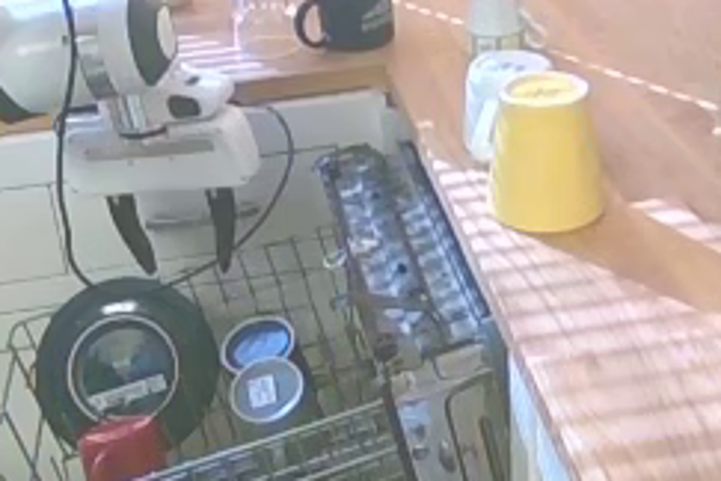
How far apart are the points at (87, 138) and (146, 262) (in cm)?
15.0
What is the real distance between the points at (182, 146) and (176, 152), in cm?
0.9
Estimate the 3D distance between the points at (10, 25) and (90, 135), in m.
0.188
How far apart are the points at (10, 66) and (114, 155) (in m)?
0.199
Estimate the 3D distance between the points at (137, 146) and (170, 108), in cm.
7.4
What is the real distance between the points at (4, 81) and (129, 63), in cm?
10.5
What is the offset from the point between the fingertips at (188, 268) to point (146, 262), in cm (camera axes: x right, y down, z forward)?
-4.3, -0.6, -0.1
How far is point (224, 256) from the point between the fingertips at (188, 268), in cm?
5.3
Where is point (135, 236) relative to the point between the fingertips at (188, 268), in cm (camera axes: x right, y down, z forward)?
-5.2, -3.6, -1.4
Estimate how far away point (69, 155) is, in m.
1.166
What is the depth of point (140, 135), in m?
1.126
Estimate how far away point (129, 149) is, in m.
1.152
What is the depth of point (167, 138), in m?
1.135
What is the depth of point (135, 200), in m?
1.196
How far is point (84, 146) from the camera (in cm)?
116.2
